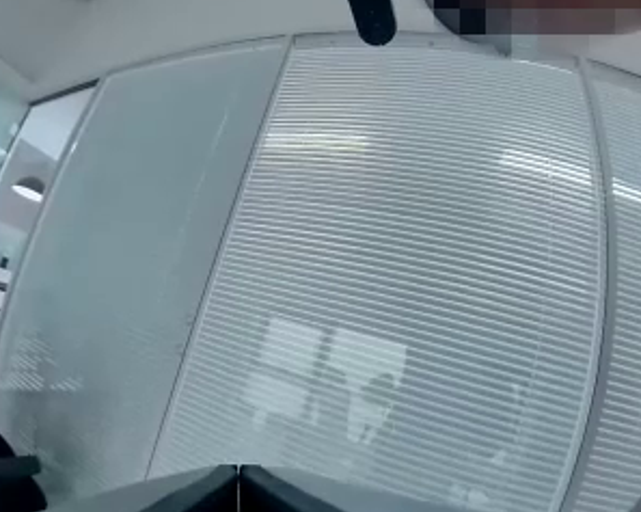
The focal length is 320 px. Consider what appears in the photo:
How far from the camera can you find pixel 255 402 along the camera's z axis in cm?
81.4

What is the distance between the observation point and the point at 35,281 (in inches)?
44.50

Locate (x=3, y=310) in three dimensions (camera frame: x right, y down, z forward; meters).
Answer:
(-1.577, 0.222, 1.125)

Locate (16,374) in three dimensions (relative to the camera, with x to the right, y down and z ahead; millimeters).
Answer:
(-1340, 505, 974)

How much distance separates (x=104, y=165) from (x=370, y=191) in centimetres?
117.8

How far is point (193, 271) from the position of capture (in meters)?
0.991

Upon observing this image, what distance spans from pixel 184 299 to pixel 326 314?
0.456 meters

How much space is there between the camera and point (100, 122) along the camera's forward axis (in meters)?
1.414

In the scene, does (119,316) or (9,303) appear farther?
(9,303)

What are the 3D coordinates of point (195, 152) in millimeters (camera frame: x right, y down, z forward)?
(-460, -412, 1176)

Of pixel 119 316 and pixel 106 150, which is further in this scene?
pixel 106 150

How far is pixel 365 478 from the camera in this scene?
0.707 metres

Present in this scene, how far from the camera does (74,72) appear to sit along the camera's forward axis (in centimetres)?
168.1

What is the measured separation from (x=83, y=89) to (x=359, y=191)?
1.926m

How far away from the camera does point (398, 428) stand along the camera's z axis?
745mm

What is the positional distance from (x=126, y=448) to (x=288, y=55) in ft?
5.268

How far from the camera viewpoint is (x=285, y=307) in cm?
90.2

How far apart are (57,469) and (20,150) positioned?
2.404m

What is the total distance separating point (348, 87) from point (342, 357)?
36.06 inches

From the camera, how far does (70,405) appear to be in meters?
0.887

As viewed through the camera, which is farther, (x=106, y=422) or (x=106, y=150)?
(x=106, y=150)
